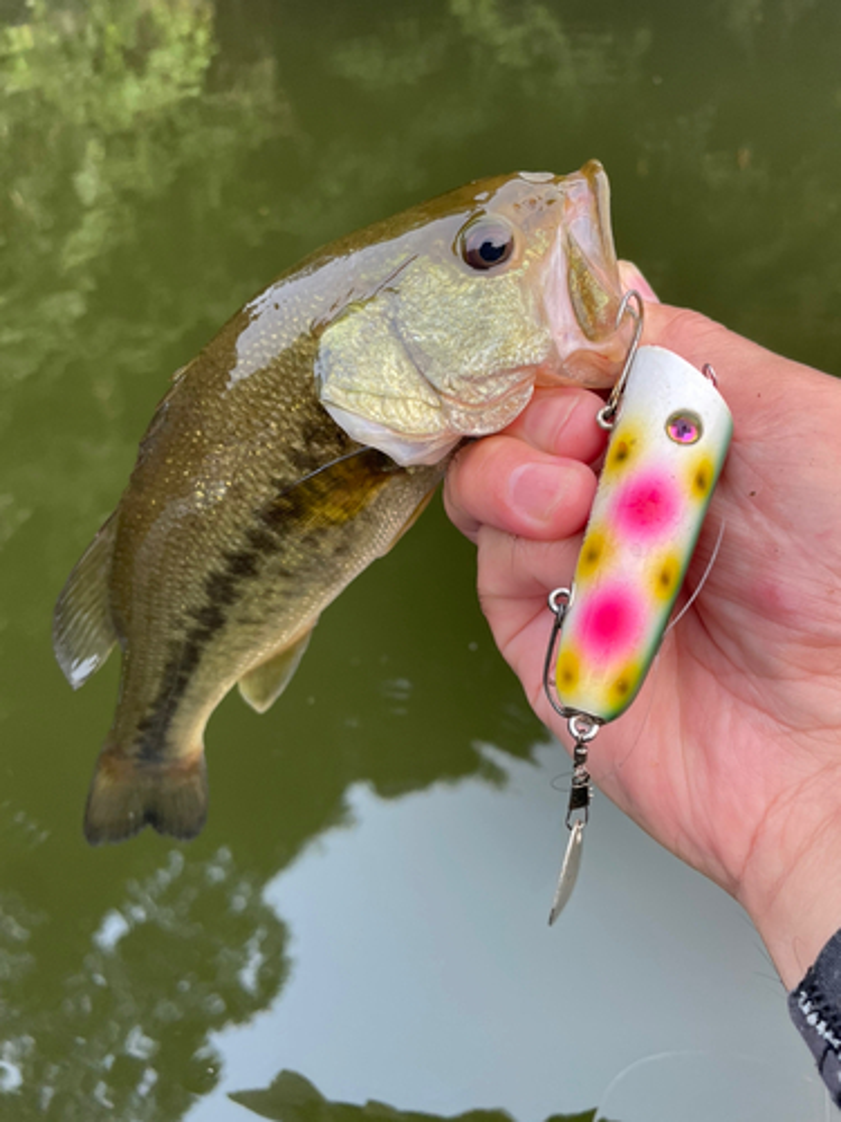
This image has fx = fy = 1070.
Along the camera's viewing axis, the fishing lure at (633, 553) is 0.25 metres out.
In the real world, the longest dimension of the fishing lure at (633, 553) is about 0.14 metres.
